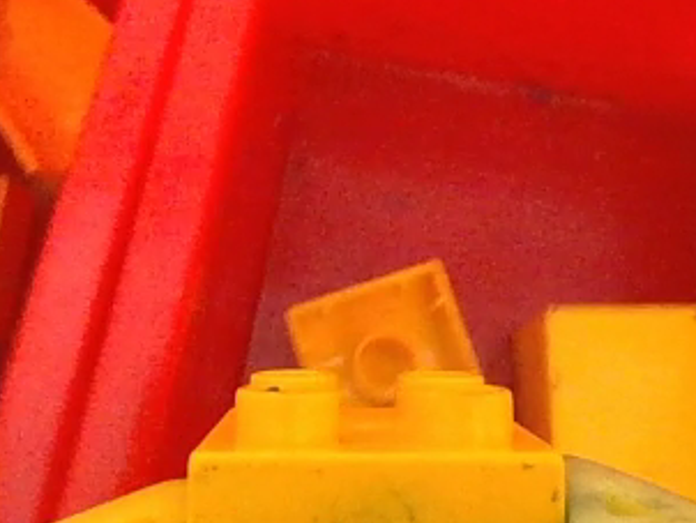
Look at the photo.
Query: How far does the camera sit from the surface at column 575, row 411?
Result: The surface at column 575, row 411 sits about 0.164 meters away.
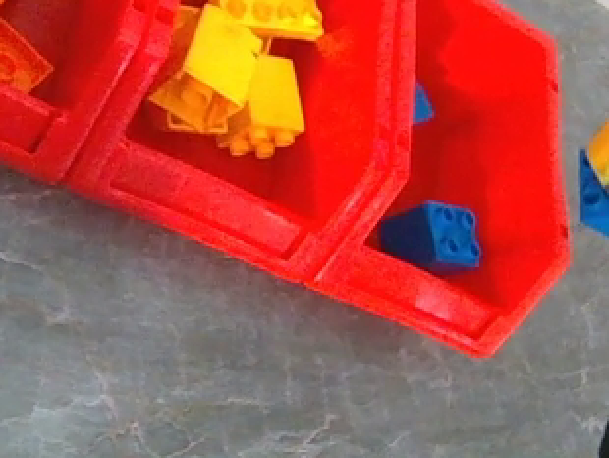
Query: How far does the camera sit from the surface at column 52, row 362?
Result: The surface at column 52, row 362 sits about 0.300 meters away.
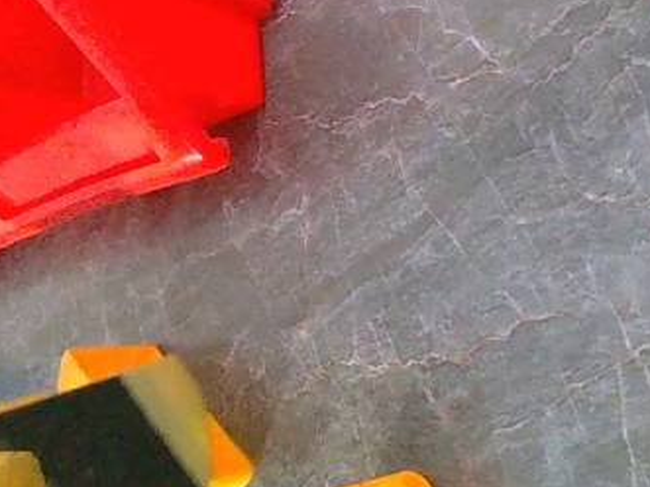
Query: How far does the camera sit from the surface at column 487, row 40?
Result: The surface at column 487, row 40 sits about 0.185 meters away.
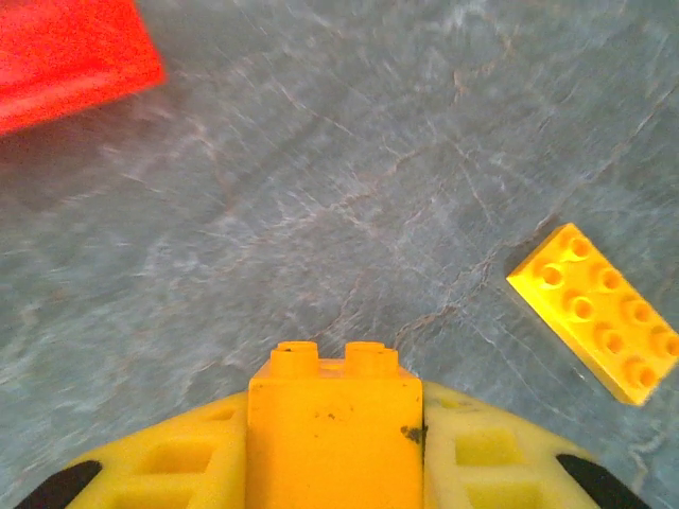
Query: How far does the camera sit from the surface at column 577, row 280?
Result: The surface at column 577, row 280 sits about 0.154 meters away.
